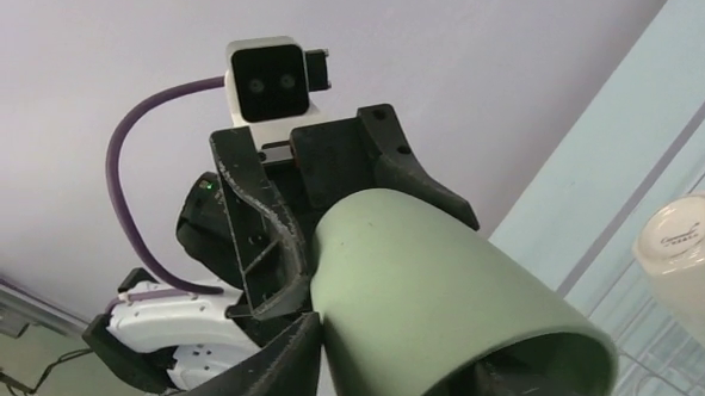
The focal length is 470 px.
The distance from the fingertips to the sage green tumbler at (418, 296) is 31mm.
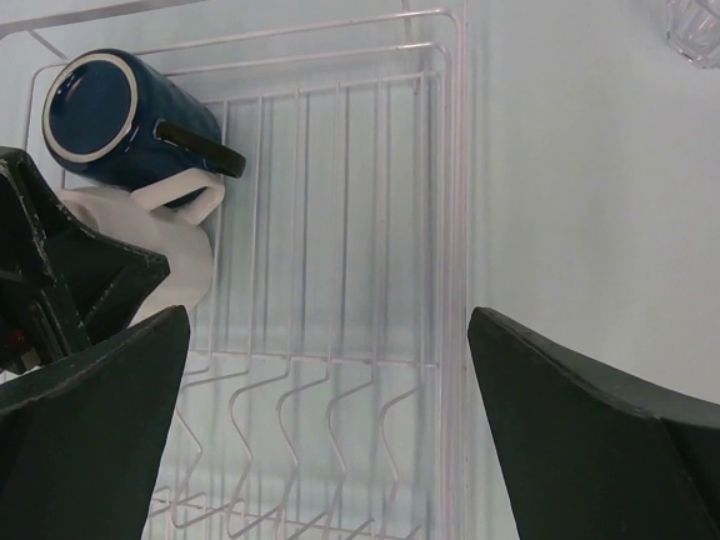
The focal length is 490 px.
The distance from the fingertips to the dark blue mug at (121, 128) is 207mm.
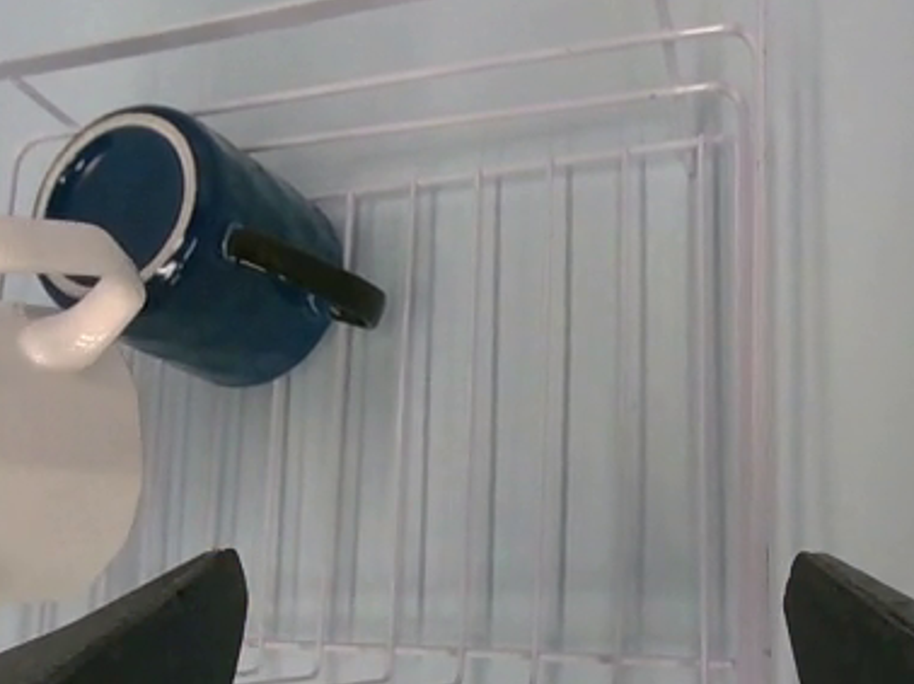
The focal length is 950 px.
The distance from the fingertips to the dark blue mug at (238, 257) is 218mm.
